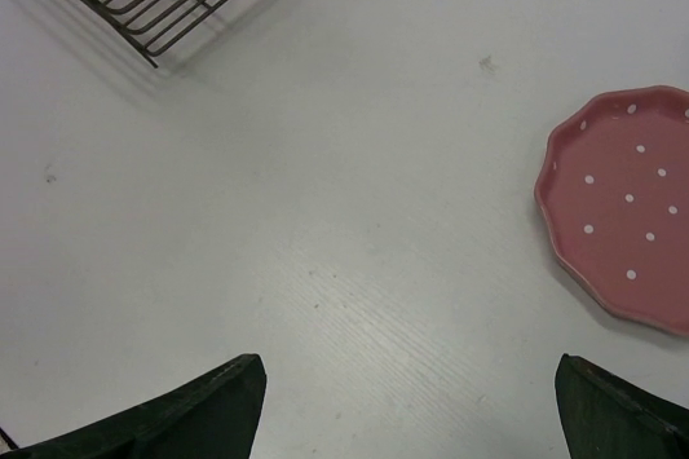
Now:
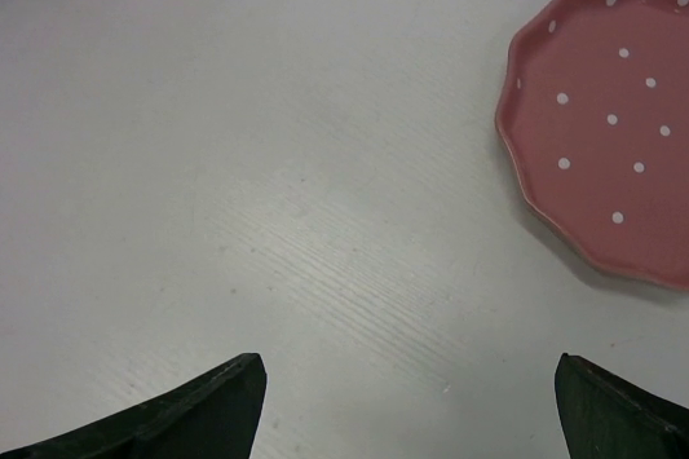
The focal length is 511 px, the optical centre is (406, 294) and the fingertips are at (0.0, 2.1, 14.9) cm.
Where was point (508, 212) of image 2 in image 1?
[541, 264]
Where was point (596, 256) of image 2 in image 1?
[612, 303]
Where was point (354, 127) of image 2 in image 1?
[423, 190]
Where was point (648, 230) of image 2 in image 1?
[656, 286]
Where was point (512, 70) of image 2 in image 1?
[550, 156]
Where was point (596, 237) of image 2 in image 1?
[612, 288]
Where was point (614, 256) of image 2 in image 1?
[627, 305]
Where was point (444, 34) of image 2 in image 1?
[498, 126]
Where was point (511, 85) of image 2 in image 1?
[548, 167]
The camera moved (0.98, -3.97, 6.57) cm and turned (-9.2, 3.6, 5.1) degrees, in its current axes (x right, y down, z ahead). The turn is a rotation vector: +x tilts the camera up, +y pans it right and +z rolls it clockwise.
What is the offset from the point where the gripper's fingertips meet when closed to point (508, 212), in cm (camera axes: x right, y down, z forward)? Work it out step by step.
Same point in image 1: (541, 264)
Lens distortion: small
Without the rotation = (541, 264) rotated by (9.2, -3.6, -5.1) degrees = (503, 171)
Shift in y = 171 - 212 = -41 px
Pixels from centre = 171 - 294 = -123 px
Depth = (focal length · move down - pixels from centre · move ahead) / shift = (511 · (-3.97) - (-123) · 6.57) / (-41) = (-2028.67 - (-808.11)) / (-41) = -1220.56 / (-41) = 29.8 cm
Right of the camera = (x - centre x) · depth / focal length = (508 - 406) · 29.8 / 511 = 5.9 cm
Down from the camera = (y - centre y) · depth / focal length = (212 - 294) · 29.8 / 511 = -4.8 cm
Offset = (right, down, depth) - fingertips = (5.9, -4.8, 29.8) - (0.0, 2.1, 14.9) = (5.9, -6.9, 14.9) cm
Would the fingertips close on that exact spot? no
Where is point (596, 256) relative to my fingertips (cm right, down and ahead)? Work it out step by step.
Same point in image 1: (612, 303)
Lens distortion: small
Without the rotation = (612, 303) rotated by (9.2, -3.6, -5.1) degrees = (574, 204)
Shift in y = 204 - 256 = -52 px
Pixels from centre = 204 - 294 = -90 px
Depth = (focal length · move down - pixels from centre · move ahead) / shift = (511 · (-3.97) - (-90) · 6.57) / (-52) = (-2028.67 - (-591.3)) / (-52) = -1437.37 / (-52) = 27.6 cm
Right of the camera = (x - centre x) · depth / focal length = (596 - 406) · 27.6 / 511 = 10.3 cm
Down from the camera = (y - centre y) · depth / focal length = (256 - 294) · 27.6 / 511 = -2.1 cm
Offset = (right, down, depth) - fingertips = (10.3, -2.1, 27.6) - (0.0, 2.1, 14.9) = (10.3, -4.2, 12.7) cm
Would the fingertips close on that exact spot? no
